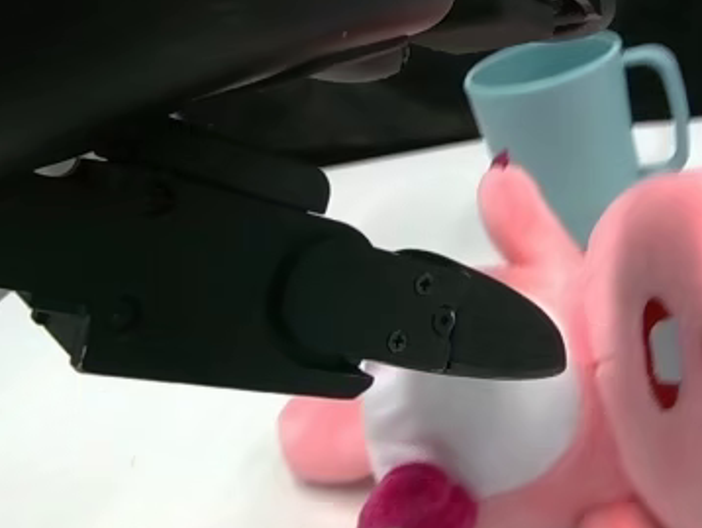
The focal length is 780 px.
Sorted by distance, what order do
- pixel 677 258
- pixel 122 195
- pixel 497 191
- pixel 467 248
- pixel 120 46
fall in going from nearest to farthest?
1. pixel 120 46
2. pixel 122 195
3. pixel 677 258
4. pixel 497 191
5. pixel 467 248

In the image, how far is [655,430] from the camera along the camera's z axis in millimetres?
183

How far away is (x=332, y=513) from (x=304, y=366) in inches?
8.36

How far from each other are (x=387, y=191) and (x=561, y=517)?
1.241ft

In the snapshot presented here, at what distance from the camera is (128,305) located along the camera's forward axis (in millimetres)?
94

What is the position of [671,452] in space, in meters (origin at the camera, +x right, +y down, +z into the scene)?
(0.077, 0.046, 0.181)

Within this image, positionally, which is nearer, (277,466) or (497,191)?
(497,191)

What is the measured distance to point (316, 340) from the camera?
0.11 m

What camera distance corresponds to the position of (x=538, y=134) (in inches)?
14.40

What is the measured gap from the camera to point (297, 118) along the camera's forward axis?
0.81 metres

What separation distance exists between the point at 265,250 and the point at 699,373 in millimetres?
121

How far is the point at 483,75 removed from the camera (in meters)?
0.39

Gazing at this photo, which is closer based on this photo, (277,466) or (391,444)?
(391,444)

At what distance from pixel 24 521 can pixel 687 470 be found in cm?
30.2

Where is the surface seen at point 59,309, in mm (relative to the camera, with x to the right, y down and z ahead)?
(-31, 5, 89)

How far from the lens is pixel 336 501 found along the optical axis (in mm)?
311

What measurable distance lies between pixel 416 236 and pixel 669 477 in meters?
0.31

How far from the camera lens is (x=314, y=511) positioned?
0.31 m

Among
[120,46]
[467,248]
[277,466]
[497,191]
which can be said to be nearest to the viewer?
[120,46]

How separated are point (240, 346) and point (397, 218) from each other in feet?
1.37

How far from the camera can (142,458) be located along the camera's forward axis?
1.262ft

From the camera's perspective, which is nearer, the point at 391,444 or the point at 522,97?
the point at 391,444

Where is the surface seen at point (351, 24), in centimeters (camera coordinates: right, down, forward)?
(0.0, -2.4, 7.9)
